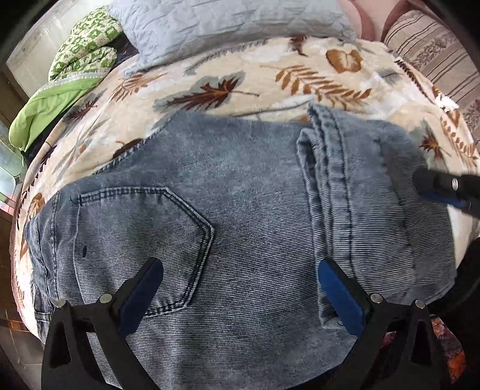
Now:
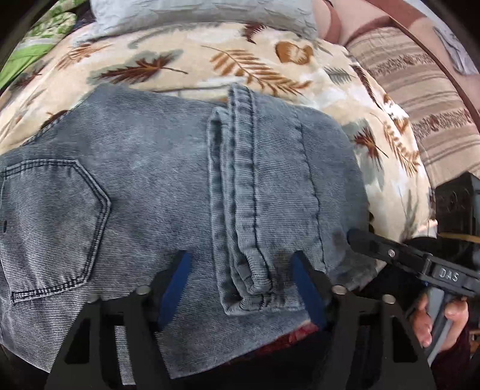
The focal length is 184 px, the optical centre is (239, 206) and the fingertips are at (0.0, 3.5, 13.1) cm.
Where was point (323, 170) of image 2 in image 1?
[402, 181]
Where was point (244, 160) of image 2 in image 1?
[337, 175]
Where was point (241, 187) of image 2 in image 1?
[337, 201]
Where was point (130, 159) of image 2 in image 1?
[227, 184]
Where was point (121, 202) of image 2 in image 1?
[225, 228]
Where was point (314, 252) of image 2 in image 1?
[405, 259]
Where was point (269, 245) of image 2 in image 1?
[362, 255]
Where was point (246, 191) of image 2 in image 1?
[342, 205]
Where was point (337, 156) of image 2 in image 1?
[411, 166]
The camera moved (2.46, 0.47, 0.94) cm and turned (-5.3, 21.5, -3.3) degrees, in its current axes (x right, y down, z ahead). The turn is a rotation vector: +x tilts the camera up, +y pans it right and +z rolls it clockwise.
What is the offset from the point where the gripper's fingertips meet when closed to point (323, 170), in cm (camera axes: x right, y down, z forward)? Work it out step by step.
In image 1: (402, 181)
Lens distortion: too large to triangulate
Depth ≈ 15.6 cm
Right of the camera ≈ 7.8 cm
Down from the camera ≈ -3.3 cm
From the fingertips = (right, down, depth) - fingertips = (7.8, -3.3, 15.6) - (0.0, 3.5, 13.1) = (7.8, -6.8, 2.5) cm
Between the fingers? no
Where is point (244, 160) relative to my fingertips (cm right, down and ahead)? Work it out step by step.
In image 1: (337, 175)
Lens distortion: too large to triangulate
Depth ≈ 13.2 cm
Right of the camera = (x - centre x) · depth / focal length = (244 - 239) · 13.2 / 184 = 0.4 cm
Down from the camera = (y - centre y) · depth / focal length = (160 - 206) · 13.2 / 184 = -3.3 cm
From the fingertips = (right, down, depth) - fingertips = (0.4, -3.3, 13.2) - (0.0, 3.5, 13.1) = (0.4, -6.8, 0.1) cm
Between the fingers? no
